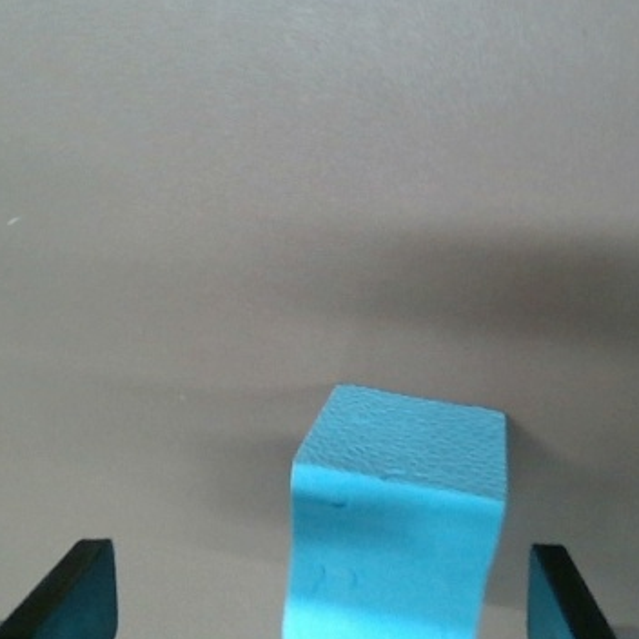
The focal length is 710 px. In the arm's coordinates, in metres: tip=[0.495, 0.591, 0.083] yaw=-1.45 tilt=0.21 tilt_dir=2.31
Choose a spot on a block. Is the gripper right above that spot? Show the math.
Block: at (400, 474)
Going straight down, the gripper lands at: (354, 491)
Offset right in the picture ≈ 0.012 m
Offset up in the picture ≈ 0.003 m
Picture right, in the arm's axes = (cos(yaw), sin(yaw)) = (cos(-1.45), sin(-1.45)) = (0.121, -0.993)
Picture up, in the arm's axes = (-sin(yaw), cos(yaw)) = (0.993, 0.121)
Move = offset right * picture right + offset up * picture up = 0.012 * (0.121, -0.993) + 0.003 * (0.993, 0.121) = (0.004, -0.012) m
Target = tip + move = (0.495, 0.591) + (0.004, -0.012) = (0.499, 0.579) m
Length of the move = sqrt(0.004^2 + (-0.012)^2) = 0.013 m
Lined up (within 0.02 m)? 0.013 < 0.02, so yes
